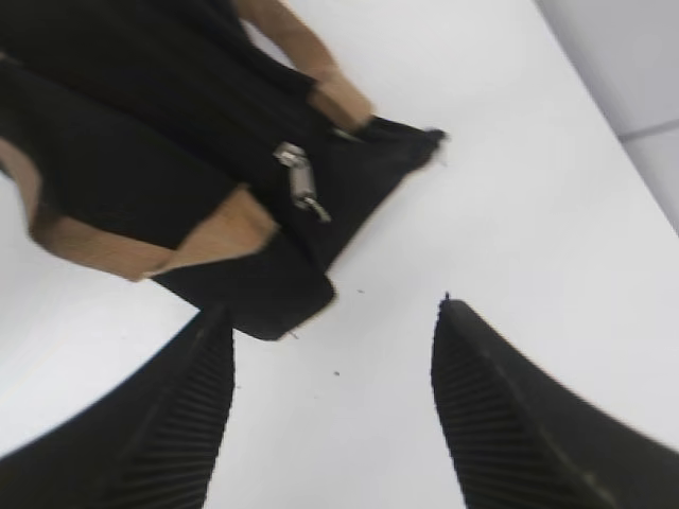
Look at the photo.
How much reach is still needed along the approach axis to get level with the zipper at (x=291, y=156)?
Looks like 233 mm.
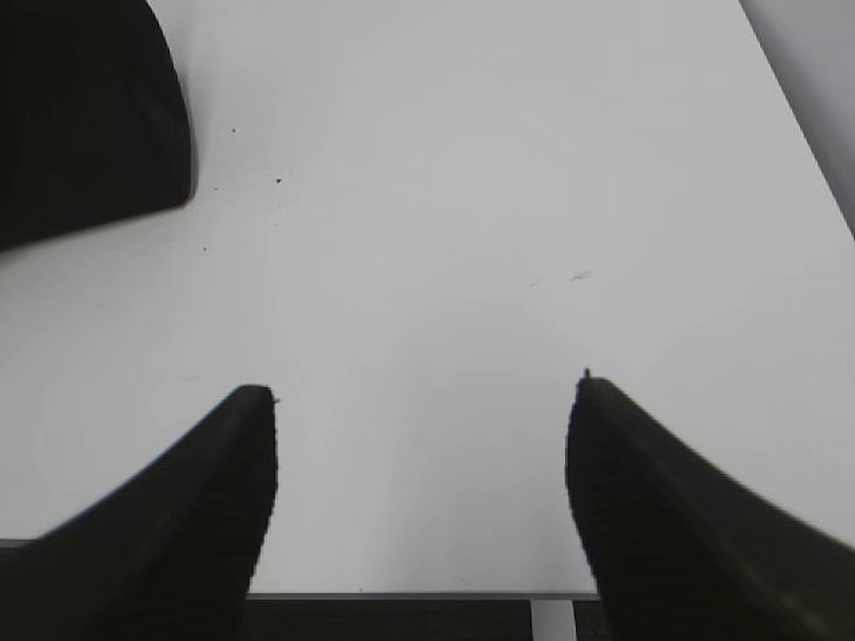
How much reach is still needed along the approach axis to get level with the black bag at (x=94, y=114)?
Looks like 302 mm.
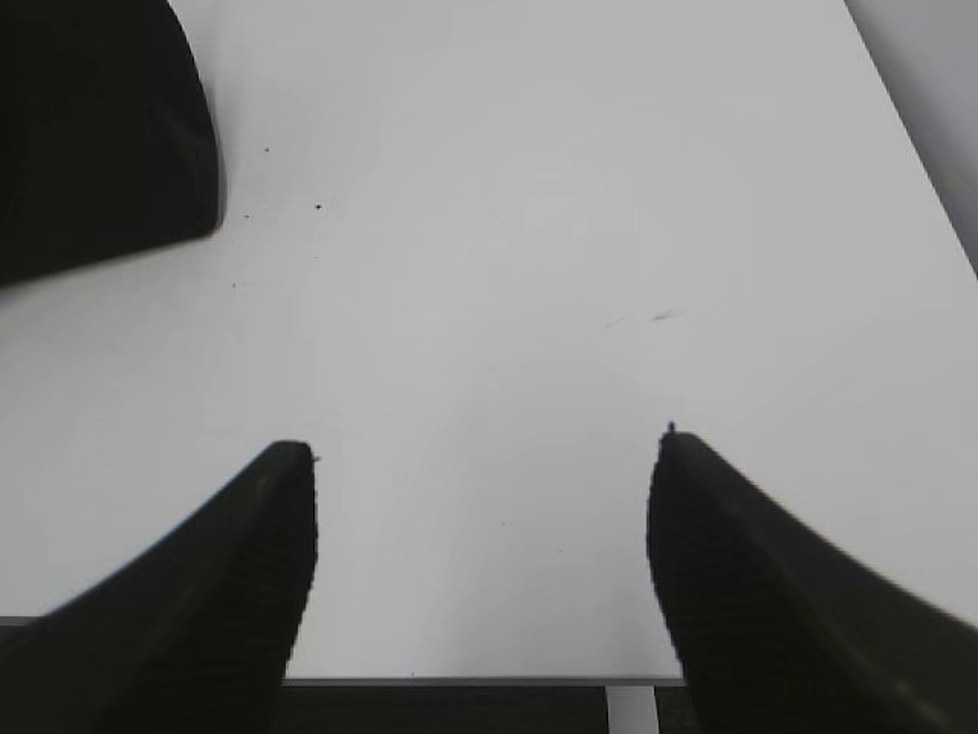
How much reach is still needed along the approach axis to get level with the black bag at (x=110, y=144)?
Looks like 304 mm.
